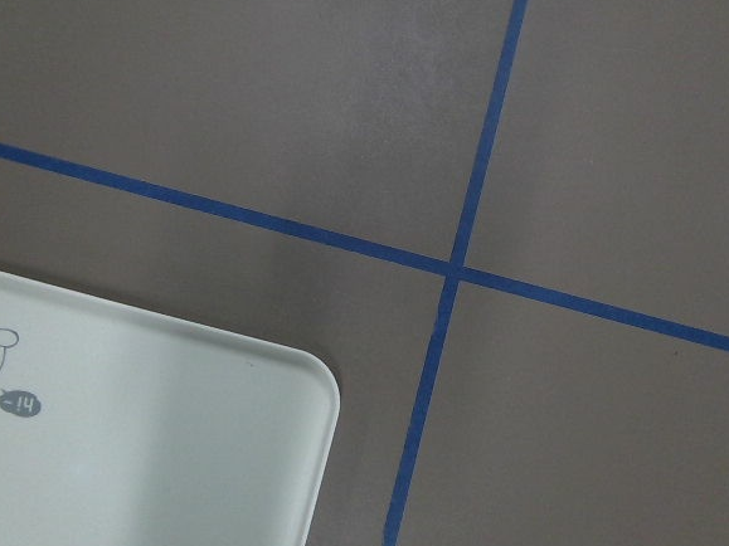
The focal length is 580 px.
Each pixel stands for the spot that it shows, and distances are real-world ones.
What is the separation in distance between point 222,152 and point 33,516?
270 mm

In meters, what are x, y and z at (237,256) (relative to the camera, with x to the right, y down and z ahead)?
(-0.088, -0.012, 0.400)

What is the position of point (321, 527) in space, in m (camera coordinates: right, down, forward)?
(-0.028, 0.167, 0.381)

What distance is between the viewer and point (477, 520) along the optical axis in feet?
1.270

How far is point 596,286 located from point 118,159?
34.7cm

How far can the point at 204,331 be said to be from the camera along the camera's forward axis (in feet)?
1.278

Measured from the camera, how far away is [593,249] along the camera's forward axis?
41.6 centimetres

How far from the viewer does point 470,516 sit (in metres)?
0.387

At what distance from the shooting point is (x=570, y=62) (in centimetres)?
43.2

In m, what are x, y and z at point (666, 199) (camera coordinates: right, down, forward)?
(0.218, -0.053, 0.423)

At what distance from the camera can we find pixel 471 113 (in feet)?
1.387

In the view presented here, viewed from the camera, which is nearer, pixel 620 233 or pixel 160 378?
pixel 160 378

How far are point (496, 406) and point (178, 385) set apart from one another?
0.215 m

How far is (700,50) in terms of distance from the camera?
0.440 meters

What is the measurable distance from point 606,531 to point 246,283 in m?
0.294

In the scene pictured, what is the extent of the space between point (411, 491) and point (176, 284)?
21.0 centimetres

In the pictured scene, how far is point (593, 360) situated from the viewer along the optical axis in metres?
0.406

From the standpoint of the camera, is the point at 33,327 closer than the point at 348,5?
Yes

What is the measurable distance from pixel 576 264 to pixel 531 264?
0.032 metres

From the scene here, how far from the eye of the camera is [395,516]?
38.5 cm

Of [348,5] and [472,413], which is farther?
[348,5]
